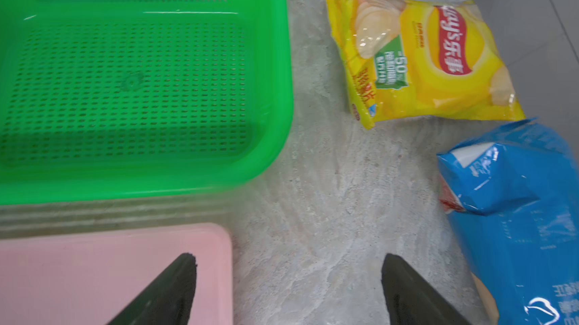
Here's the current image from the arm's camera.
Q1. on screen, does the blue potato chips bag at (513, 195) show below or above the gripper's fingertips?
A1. above

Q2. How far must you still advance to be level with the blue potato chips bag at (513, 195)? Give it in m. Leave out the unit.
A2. 0.099

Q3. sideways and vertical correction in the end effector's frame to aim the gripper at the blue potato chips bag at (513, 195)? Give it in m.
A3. right 0.202, down 0.049

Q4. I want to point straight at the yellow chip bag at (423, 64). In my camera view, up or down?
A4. up

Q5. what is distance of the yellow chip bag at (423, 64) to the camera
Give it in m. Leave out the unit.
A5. 0.246

